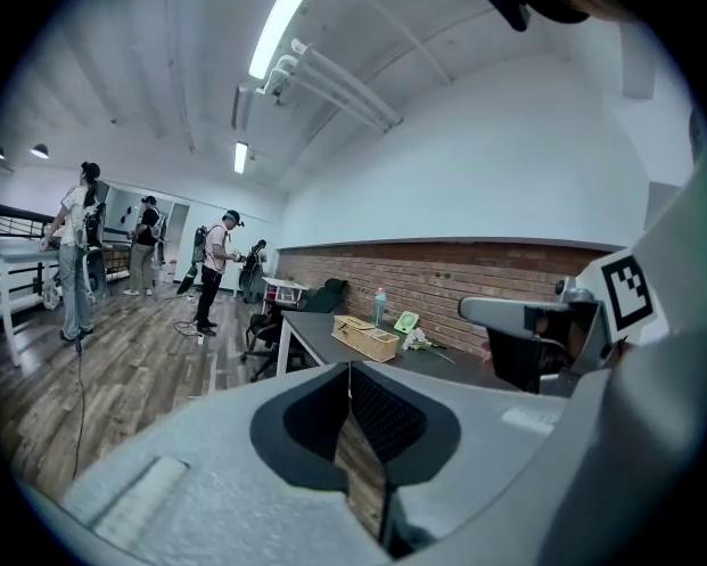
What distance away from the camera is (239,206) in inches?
154.81

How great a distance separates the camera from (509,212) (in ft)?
2.267

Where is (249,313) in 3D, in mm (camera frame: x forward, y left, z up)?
(3014, 1995, -604)

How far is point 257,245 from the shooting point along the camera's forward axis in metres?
3.827

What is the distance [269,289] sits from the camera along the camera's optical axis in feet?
10.962

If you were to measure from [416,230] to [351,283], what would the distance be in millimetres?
950

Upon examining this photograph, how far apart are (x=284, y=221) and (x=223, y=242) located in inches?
114.23

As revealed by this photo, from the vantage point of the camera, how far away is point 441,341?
1049 mm

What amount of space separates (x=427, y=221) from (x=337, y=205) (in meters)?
1.412

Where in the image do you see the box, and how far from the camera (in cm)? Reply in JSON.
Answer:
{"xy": [367, 336], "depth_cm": 69.9}

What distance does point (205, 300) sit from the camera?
1833 millimetres

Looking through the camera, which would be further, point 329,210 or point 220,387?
point 329,210

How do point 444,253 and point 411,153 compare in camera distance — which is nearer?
point 444,253

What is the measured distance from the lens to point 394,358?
0.718 metres

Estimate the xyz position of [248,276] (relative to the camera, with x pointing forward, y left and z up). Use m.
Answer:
(3.751, 2.506, 0.152)

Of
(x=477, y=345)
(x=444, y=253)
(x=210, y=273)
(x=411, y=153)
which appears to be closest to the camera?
(x=477, y=345)

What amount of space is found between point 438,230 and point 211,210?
522.7 cm

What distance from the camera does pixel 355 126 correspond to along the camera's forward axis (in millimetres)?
1962
